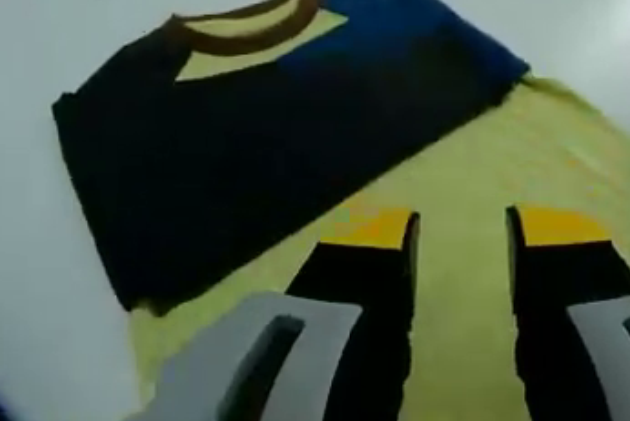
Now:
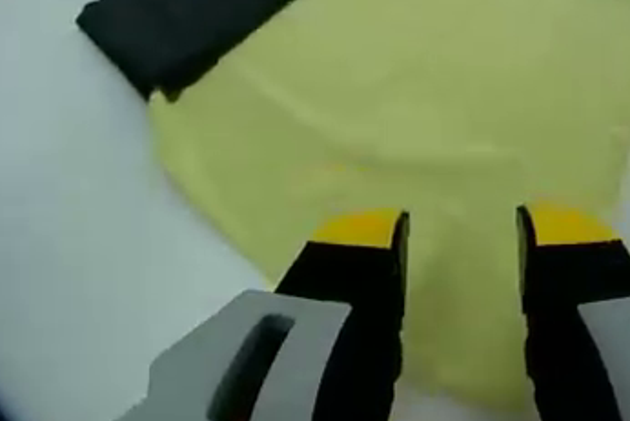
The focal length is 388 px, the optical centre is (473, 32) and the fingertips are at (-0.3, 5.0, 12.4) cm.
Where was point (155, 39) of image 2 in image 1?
[140, 210]
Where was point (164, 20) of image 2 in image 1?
[153, 179]
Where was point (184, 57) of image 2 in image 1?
[179, 260]
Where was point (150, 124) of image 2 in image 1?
[130, 345]
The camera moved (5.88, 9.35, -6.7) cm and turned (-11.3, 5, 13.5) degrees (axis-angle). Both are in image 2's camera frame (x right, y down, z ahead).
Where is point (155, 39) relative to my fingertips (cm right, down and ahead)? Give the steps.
Match in image 1: (140, 210)
Lens distortion: too large to triangulate
Estimated depth ≈ 19.6 cm
Right of the camera ≈ -21.4 cm
Down from the camera ≈ 0.4 cm
Offset = (right, down, depth) - fingertips = (-21.4, 0.4, 19.6) - (-0.3, 5.0, 12.4) = (-21.1, -4.6, 7.2) cm
Between the fingers? no
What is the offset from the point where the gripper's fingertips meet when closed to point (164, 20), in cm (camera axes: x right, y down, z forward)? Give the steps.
Match in image 1: (153, 179)
Lens distortion: too large to triangulate
Estimated depth ≈ 21.1 cm
Right of the camera ≈ -22.0 cm
Down from the camera ≈ -0.8 cm
Offset = (right, down, depth) - fingertips = (-22.0, -0.8, 21.1) - (-0.3, 5.0, 12.4) = (-21.7, -5.8, 8.7) cm
Between the fingers? no
